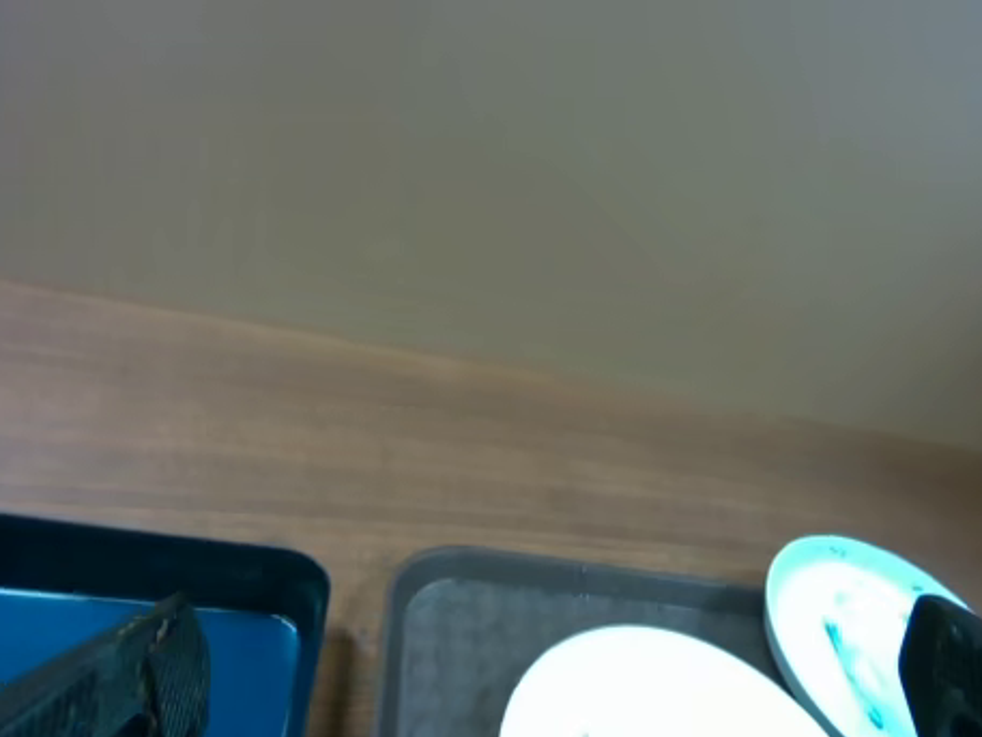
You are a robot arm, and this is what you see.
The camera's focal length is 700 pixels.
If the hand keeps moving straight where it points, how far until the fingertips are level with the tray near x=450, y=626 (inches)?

8.3 inches more.

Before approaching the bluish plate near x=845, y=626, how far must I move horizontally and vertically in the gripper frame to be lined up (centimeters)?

The gripper should go 18.8 centimeters to the right and 26.6 centimeters down.

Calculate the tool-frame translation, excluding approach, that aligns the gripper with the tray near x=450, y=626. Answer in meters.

To line the gripper up with the tray near x=450, y=626 in its own frame, it should move 0.057 meters to the left and 0.208 meters down.

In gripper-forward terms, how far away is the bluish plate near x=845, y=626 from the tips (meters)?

Close to 0.268 meters.

